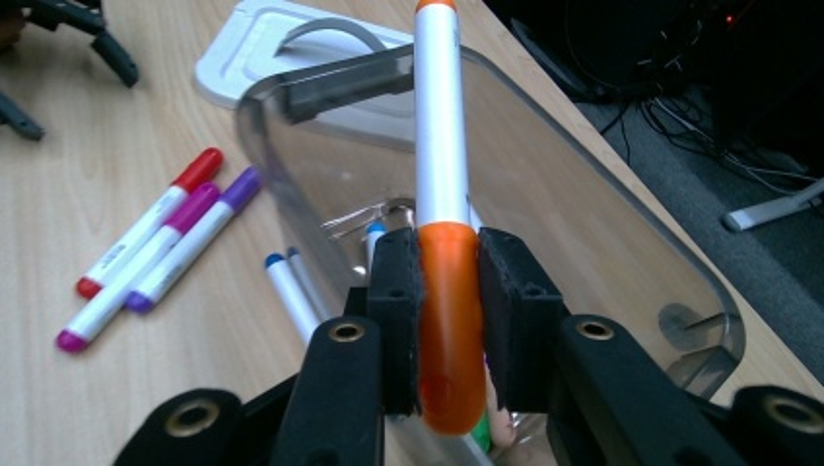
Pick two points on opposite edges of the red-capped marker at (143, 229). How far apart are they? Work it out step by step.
Physical size: about 13.1 cm
Edge pixels: (81, 294), (218, 152)
Size in the image = sqrt((218 - 81)^2 + (294 - 152)^2) = 197 px
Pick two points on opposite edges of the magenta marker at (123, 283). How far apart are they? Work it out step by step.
Physical size: about 13.1 cm
Edge pixels: (65, 349), (211, 185)
Size in the image = sqrt((211 - 65)^2 + (349 - 185)^2) = 220 px
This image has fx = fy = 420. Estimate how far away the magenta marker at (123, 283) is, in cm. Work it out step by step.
Depth = focal length * physical size / size in the image = 420 * 13.1 / 220 = 25.0 cm
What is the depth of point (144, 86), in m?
0.363
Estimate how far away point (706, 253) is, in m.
1.385
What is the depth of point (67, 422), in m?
0.224
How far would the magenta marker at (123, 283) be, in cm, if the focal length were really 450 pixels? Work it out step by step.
Depth = focal length * physical size / size in the image = 450 * 13.1 / 220 = 26.8 cm
